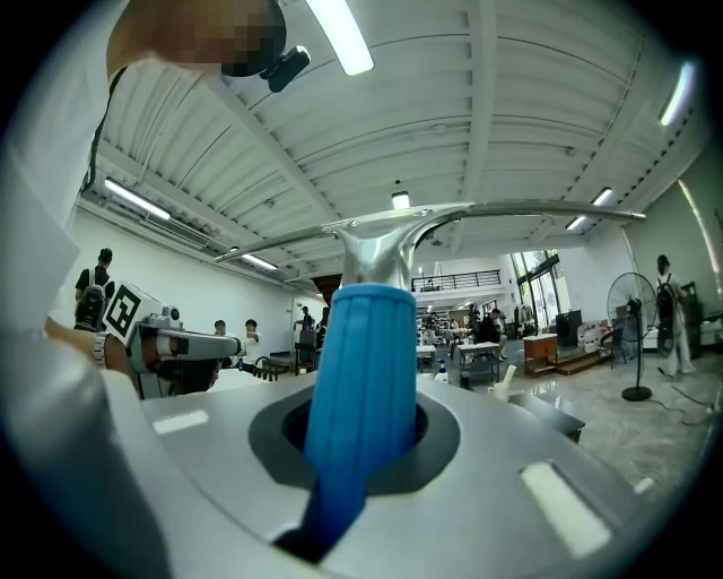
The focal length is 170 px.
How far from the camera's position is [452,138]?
4.146 ft

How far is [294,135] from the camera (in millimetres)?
1252

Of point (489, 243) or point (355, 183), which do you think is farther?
point (489, 243)

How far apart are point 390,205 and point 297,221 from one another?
1.52 m

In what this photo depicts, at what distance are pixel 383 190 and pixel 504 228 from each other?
8.242ft

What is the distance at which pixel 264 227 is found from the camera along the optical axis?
2754 millimetres

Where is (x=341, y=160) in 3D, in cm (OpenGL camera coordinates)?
(-24.1, 133.9, -158.7)

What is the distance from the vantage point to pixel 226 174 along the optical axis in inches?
60.41

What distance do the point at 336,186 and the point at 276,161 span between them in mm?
781

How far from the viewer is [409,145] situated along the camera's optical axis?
4.595ft

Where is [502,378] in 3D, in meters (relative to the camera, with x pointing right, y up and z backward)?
(2.472, -1.666, -2.362)

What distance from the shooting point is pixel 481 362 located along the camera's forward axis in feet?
8.96

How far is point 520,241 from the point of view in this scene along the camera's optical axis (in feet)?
9.45

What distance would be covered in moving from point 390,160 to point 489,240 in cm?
284.3

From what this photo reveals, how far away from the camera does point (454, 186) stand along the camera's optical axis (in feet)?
6.18

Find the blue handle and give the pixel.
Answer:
(359, 386)

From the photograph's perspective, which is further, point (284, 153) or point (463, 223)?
point (463, 223)

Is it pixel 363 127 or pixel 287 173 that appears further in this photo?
pixel 287 173
